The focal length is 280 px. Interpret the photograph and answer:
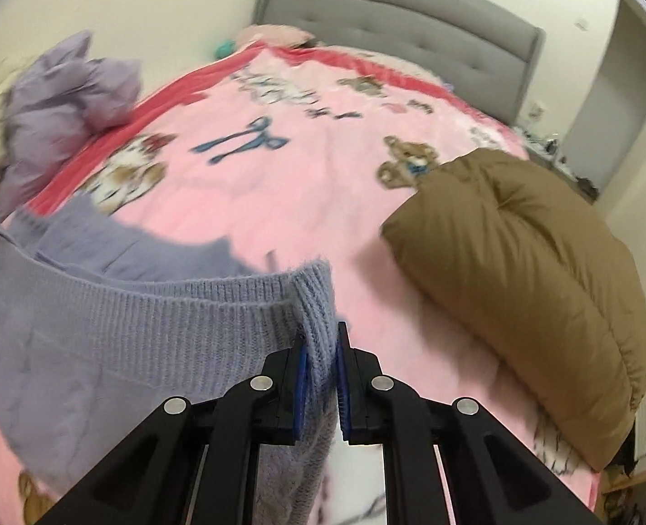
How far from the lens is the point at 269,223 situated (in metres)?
0.36

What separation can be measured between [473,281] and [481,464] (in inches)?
8.75

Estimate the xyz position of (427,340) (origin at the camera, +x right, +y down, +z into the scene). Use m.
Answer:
(0.119, 0.088, 0.294)

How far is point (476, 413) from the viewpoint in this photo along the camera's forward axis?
0.192 ft

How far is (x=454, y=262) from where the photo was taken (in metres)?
0.25

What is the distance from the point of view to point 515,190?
24.5 cm

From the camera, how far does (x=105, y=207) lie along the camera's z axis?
0.33 m

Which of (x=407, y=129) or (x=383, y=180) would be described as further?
(x=407, y=129)

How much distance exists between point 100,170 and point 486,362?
0.68 metres

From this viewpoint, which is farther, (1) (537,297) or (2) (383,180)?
(2) (383,180)

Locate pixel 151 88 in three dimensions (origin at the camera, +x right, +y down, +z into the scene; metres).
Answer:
(-0.515, -0.525, 0.599)

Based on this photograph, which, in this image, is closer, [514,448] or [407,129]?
[514,448]

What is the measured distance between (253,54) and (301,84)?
35.1 cm

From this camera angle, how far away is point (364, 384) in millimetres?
78

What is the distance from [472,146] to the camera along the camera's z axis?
0.65 m

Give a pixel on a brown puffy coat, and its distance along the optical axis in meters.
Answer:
(525,266), 0.204 meters

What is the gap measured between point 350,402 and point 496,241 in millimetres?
225

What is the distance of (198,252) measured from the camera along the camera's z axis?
0.28 metres
